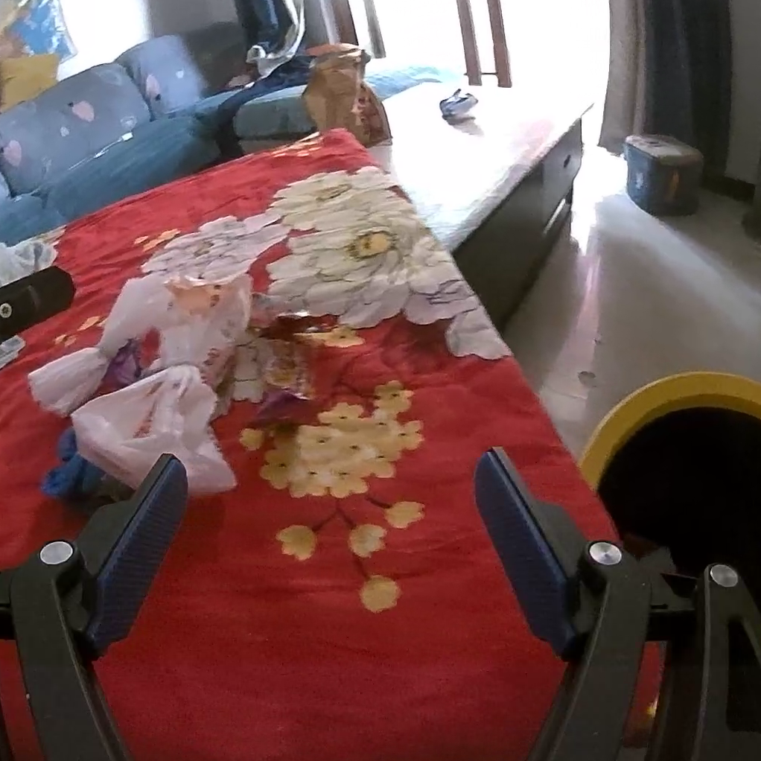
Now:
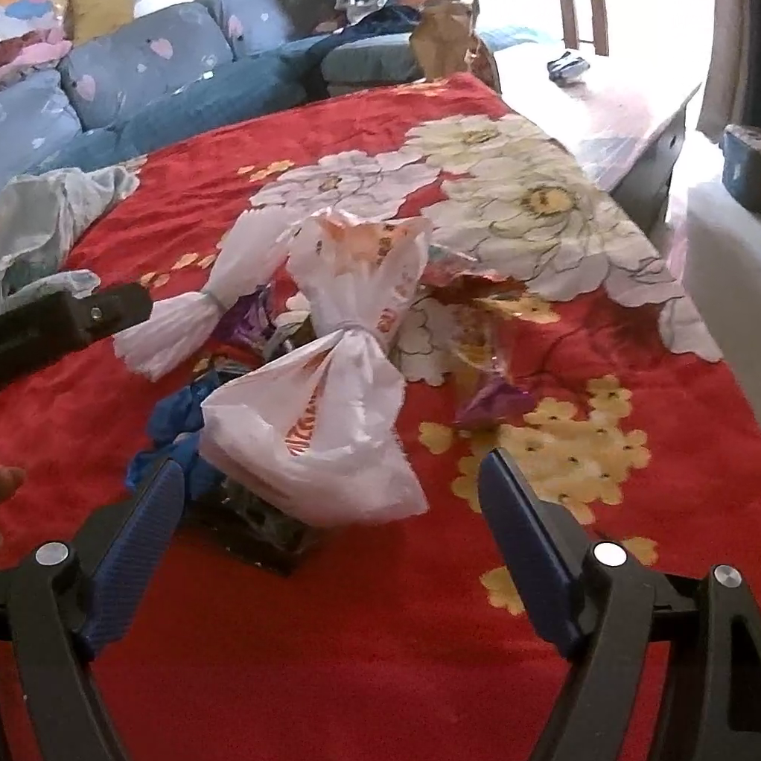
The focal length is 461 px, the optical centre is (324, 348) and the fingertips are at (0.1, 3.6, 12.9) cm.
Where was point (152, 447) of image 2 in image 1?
[60, 463]
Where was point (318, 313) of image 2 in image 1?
[164, 356]
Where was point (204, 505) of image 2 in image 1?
[88, 495]
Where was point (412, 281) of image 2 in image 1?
[237, 325]
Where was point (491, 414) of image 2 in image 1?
[275, 416]
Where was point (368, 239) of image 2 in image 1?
[202, 297]
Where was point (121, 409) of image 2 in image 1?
[39, 440]
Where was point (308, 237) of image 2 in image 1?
[162, 299]
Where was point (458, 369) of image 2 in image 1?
[267, 388]
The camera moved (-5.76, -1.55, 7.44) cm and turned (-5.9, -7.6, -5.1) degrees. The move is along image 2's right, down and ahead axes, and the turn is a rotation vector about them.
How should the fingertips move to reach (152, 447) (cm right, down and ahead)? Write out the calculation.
In image 1: (60, 463)
Lens distortion: too large to triangulate
Estimated depth ~ 22.1 cm
Right of the camera ~ -8.9 cm
Down from the camera ~ 5.1 cm
Offset = (right, down, depth) - fingertips = (-8.9, 5.1, 22.1) - (0.1, 3.6, 12.9) = (-9.0, 1.5, 9.2) cm
Between the fingers? no
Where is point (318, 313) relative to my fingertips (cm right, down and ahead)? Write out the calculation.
In image 1: (164, 356)
Lens distortion: too large to triangulate
Estimated depth ~ 20.7 cm
Right of the camera = (x - centre x) * depth / focal length = (318 - 324) * 20.7 / 461 = -0.3 cm
Down from the camera = (y - centre y) * depth / focal length = (313 - 348) * 20.7 / 461 = -1.6 cm
Offset = (right, down, depth) - fingertips = (-0.3, -1.6, 20.7) - (0.1, 3.6, 12.9) = (-0.4, -5.2, 7.8) cm
Between the fingers? no
